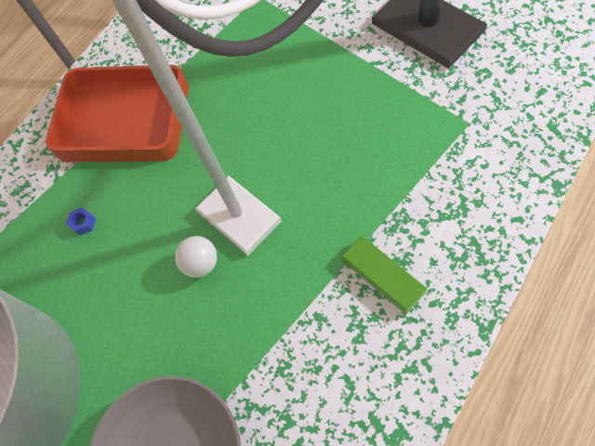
How far away from the viewer does the ball near x=195, y=256 sit?
Around 22.2 inches.
The nut near x=76, y=217 is how far from the camera?
I'd estimate 25.2 inches.
Give me the range from the camera to the spot at x=95, y=337.
Its depth is about 23.1 inches.
